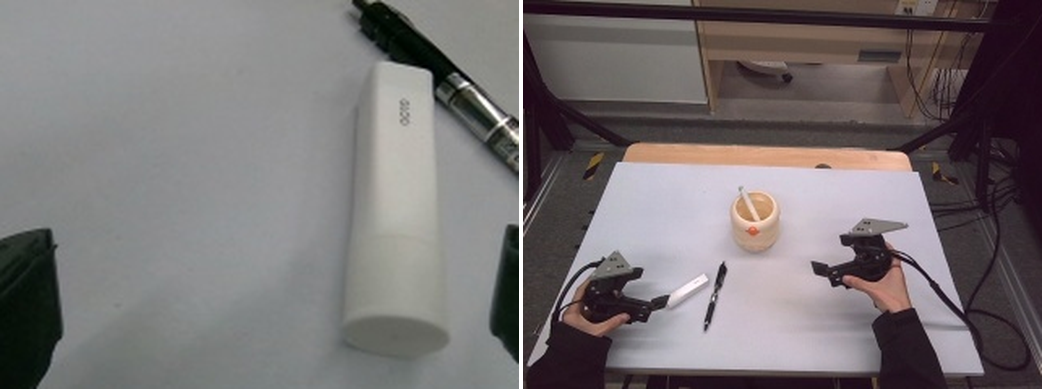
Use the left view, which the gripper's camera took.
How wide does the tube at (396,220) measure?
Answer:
0.8 inches.
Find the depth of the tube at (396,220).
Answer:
4.9 inches.
